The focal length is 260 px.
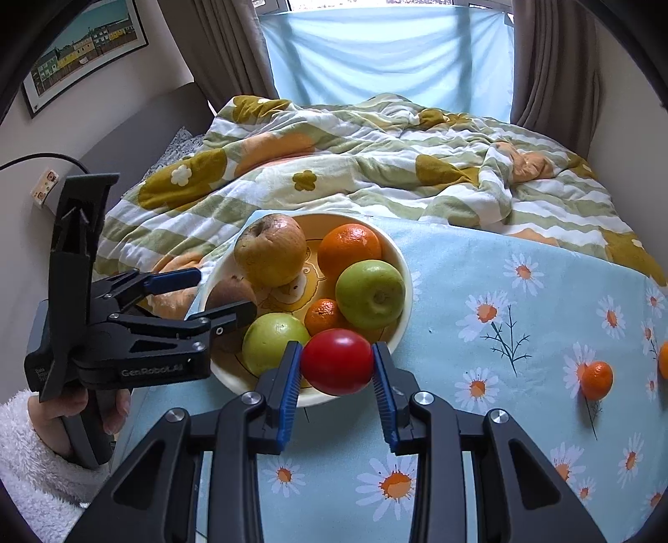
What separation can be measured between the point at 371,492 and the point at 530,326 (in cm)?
20.4

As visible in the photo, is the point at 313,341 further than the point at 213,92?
No

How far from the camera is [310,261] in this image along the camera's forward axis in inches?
10.67

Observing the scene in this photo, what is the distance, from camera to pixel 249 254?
0.701 feet

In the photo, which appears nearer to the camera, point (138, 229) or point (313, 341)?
point (313, 341)

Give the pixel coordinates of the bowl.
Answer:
(403, 267)

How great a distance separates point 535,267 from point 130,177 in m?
1.389

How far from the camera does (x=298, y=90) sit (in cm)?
117.2

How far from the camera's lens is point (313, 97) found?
120.0 centimetres

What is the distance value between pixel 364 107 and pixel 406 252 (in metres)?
0.992

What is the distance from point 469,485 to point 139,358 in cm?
22.7

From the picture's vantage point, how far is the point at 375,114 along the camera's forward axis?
0.820 meters

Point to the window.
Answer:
(388, 54)

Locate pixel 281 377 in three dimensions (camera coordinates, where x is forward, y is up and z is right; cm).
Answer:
(8.9, -3.4, -2.0)

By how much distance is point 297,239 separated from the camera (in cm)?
22.6

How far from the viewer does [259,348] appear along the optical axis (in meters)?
0.165

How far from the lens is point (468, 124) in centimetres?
73.8

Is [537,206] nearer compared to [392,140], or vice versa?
[537,206]

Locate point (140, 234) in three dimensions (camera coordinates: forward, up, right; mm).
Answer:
(634, 163, -619)
